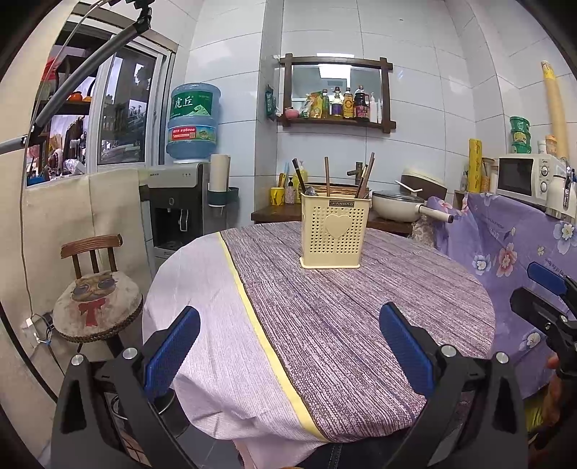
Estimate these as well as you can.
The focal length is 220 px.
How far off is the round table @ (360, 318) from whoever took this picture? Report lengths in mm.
306
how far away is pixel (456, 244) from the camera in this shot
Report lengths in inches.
31.6
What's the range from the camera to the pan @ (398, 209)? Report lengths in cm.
93.5
